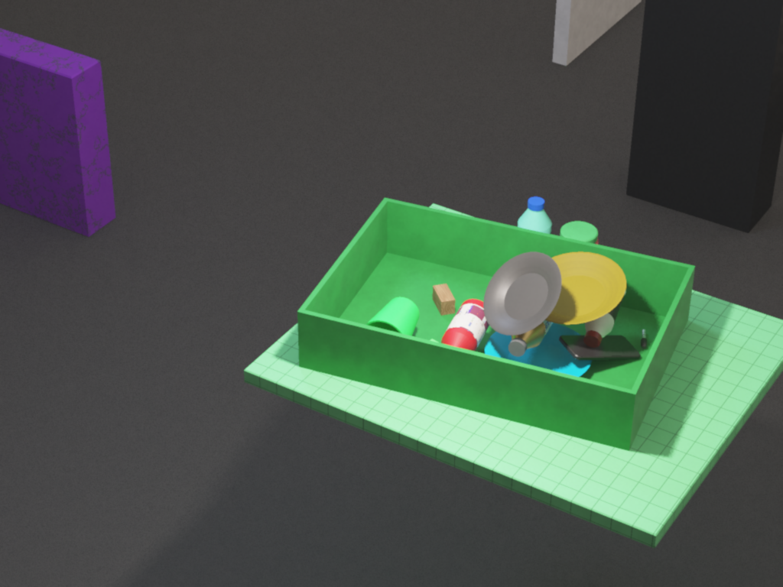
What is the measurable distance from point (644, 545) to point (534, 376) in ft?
3.38

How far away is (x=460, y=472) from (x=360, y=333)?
106.6cm

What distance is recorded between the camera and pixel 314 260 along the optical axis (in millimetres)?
4690

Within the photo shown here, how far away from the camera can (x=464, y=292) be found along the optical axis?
3284mm

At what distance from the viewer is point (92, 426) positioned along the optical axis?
4.12 meters

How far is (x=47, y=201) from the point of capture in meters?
4.79

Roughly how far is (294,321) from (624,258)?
1.44 m

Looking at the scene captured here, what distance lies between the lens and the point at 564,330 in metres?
3.16

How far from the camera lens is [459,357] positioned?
2.95 m

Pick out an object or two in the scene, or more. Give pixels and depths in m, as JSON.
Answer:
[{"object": "block", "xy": [443, 299], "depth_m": 3.210}, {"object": "bottle", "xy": [467, 326], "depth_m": 3.047}]

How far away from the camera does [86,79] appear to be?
4.54 meters

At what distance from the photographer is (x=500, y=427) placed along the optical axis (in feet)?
9.73

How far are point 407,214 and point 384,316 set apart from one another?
0.31 metres

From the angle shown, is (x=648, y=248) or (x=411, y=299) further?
(x=648, y=248)

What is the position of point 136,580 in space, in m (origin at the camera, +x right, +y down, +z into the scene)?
(-0.536, 0.604, 3.701)

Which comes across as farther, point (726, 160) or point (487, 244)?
point (726, 160)

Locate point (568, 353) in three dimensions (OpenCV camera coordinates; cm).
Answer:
(31.4, 10.6, 312.2)

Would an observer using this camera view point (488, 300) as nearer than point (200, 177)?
Yes
